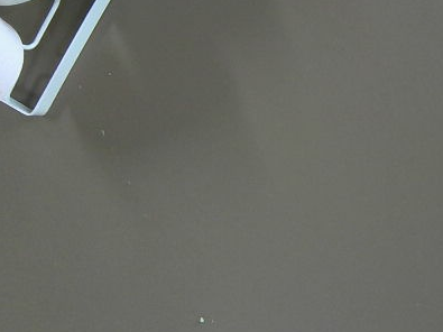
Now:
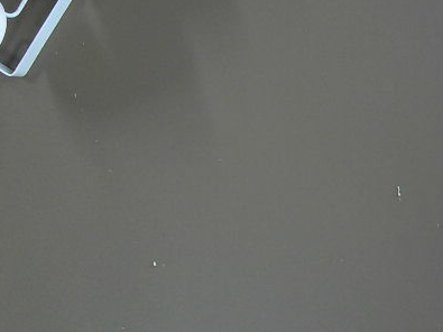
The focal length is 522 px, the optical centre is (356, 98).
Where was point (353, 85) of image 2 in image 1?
[417, 102]
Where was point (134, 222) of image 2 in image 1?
[176, 273]
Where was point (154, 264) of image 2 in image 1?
[201, 320]
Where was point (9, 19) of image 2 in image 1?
[26, 52]
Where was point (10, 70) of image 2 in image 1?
[29, 108]
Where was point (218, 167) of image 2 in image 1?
[268, 205]
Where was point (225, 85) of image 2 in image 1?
[272, 111]
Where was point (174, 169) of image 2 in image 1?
[219, 210]
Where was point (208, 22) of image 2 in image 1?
[248, 41]
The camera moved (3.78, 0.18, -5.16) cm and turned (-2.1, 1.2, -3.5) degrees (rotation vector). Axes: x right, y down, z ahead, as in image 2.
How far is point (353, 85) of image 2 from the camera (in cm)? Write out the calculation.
In image 1: (417, 102)
Lens distortion: small
Corrected for the turn = (417, 102) rotated by (2.1, -1.2, 3.5) degrees = (406, 86)
Shift in x = 406 − 353 = 53 px
Pixels from centre = 406 − 356 = 50 px
Depth = (focal length × move right − pixels from centre × move ahead) / shift = (522 × 3.78 − 50 × (-5.16)) / 53 = (1973.16 − (-258)) / 53 = 2231.16 / 53 = 42.1 cm
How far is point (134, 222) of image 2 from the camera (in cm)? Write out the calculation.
In image 1: (176, 273)
Lens distortion: small
Corrected for the turn = (176, 273) rotated by (2.1, -1.2, 3.5) degrees = (156, 242)
Shift in x = 156 − 134 = 22 px
Pixels from centre = 156 − 356 = -200 px
Depth = (focal length × move right − pixels from centre × move ahead) / shift = (522 × 3.78 − (-200) × (-5.16)) / 22 = (1973.16 − 1032) / 22 = 941.16 / 22 = 42.8 cm
